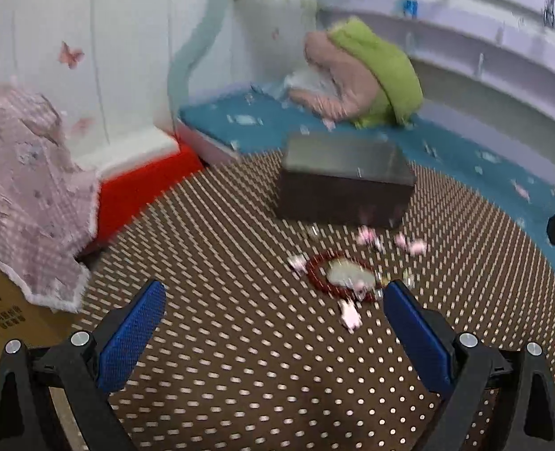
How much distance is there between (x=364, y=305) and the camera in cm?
22.3

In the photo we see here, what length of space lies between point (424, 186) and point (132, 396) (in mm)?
432

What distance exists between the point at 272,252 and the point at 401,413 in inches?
7.42

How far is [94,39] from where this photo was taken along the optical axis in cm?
80.6

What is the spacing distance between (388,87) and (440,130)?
497mm

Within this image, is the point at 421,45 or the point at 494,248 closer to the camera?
the point at 494,248

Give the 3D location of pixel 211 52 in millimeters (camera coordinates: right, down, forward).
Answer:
(-362, -946, 1256)

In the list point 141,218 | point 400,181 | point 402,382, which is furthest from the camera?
point 141,218

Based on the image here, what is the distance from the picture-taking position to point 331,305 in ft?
0.73

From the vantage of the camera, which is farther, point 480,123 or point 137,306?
point 480,123

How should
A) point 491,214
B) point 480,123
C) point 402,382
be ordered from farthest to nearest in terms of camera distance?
point 480,123
point 491,214
point 402,382

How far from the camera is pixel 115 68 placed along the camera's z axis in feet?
3.17

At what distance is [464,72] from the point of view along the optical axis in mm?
1058

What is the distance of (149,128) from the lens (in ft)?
4.13

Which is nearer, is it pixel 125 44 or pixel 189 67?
pixel 125 44

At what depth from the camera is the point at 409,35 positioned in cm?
115.9

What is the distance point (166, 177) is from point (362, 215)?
105.7 centimetres

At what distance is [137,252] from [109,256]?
0.106ft

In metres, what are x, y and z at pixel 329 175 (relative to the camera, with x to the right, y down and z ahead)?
(0.050, -0.048, 0.257)

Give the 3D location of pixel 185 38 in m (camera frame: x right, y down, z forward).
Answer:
(-0.477, -0.959, 1.112)

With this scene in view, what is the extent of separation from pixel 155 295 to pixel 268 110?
138.4 cm

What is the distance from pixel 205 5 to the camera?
1.05 m

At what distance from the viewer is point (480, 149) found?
3.911 feet
